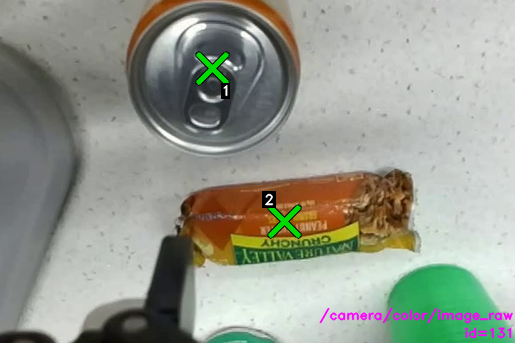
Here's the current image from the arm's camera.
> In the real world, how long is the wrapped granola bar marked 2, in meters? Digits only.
0.122
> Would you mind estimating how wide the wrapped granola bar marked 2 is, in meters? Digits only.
0.043
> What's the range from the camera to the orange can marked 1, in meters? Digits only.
0.201
